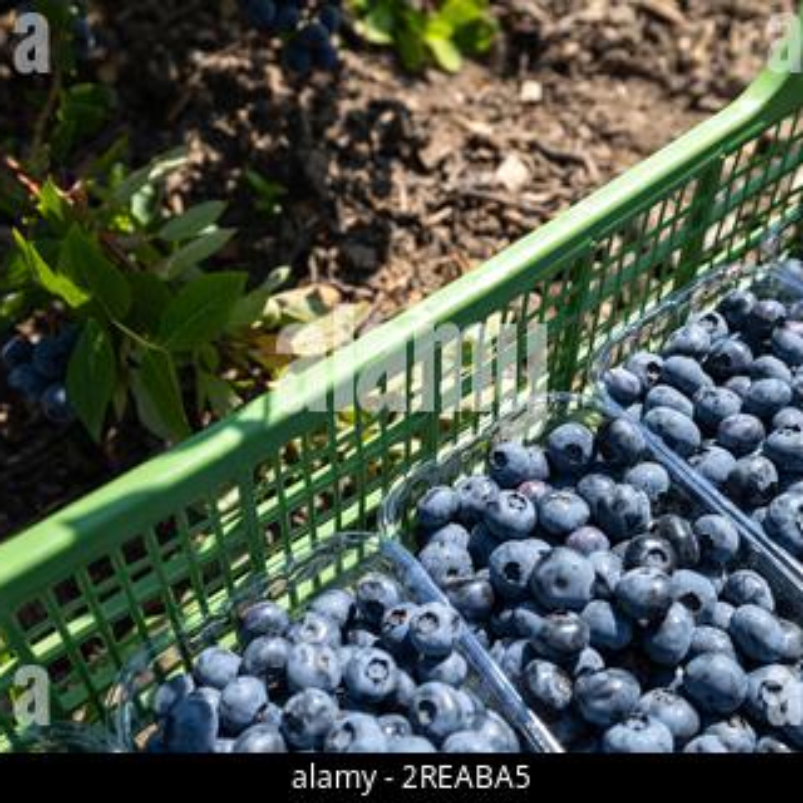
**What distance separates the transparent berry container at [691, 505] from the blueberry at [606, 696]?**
about 8.4 cm

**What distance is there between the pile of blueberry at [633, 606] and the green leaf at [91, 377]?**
about 18.3 cm

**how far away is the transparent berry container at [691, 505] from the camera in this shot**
about 53.0 cm

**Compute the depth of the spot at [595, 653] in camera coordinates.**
about 48.7 cm

